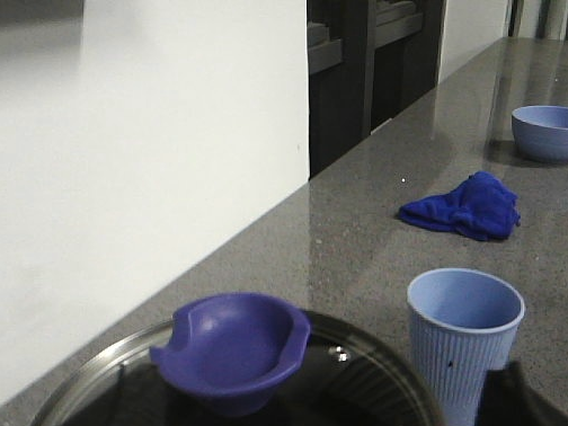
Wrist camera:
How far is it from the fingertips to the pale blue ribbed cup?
around 34.2 centimeters
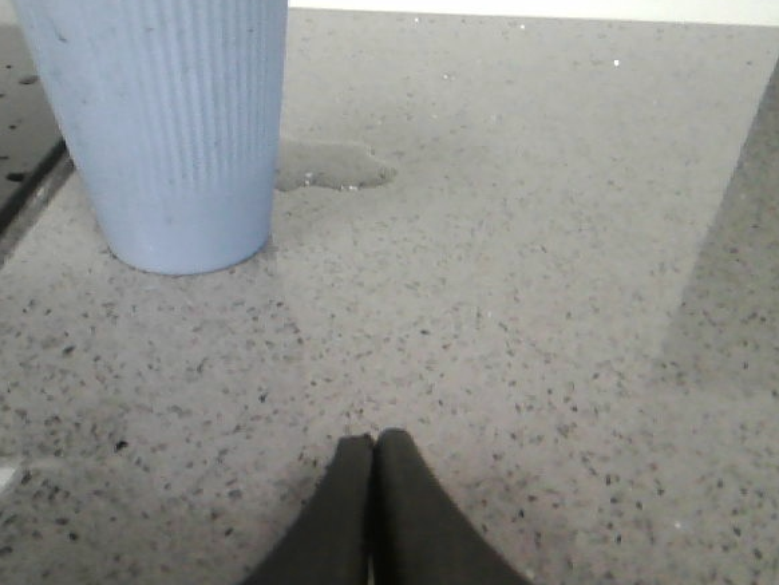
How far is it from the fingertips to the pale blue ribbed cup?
around 11.6 centimeters
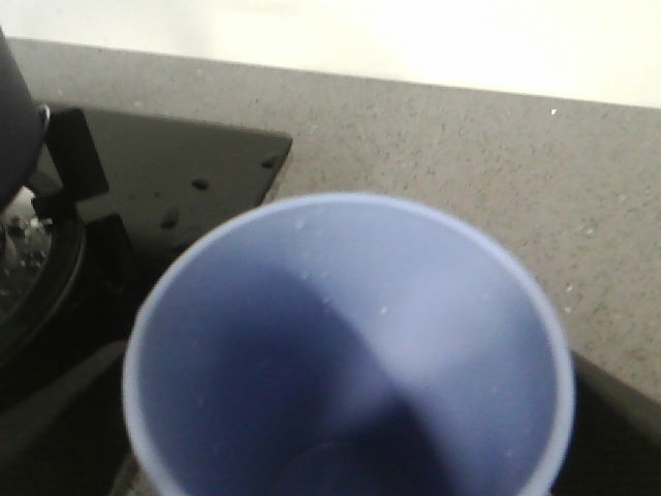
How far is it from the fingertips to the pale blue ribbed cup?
around 2.0 centimeters
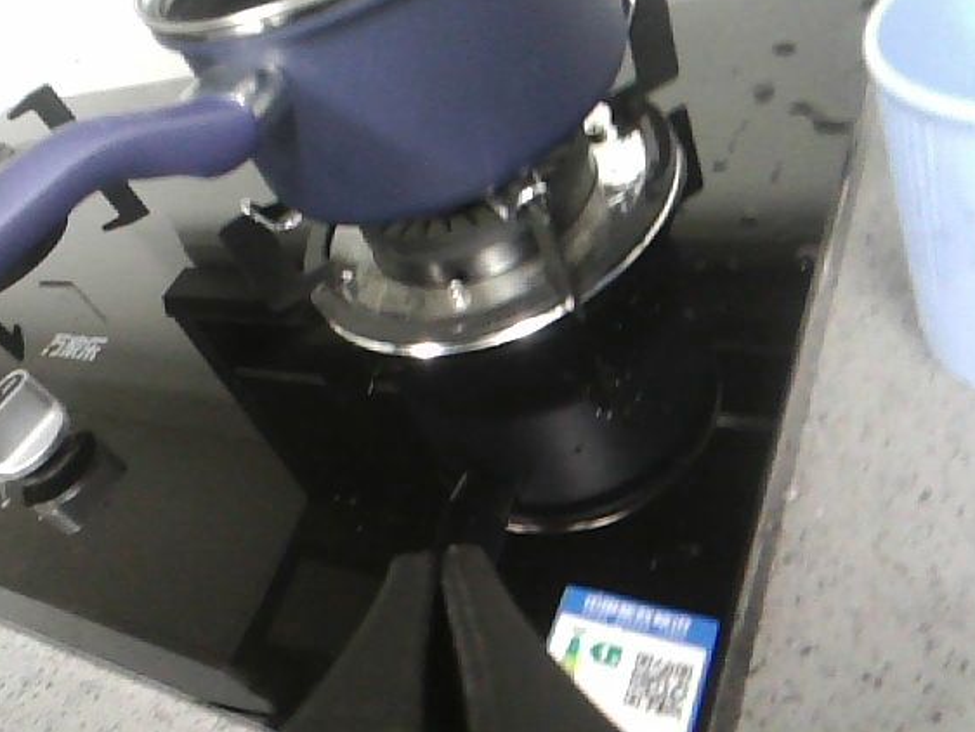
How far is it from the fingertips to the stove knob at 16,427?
around 33.0 centimeters
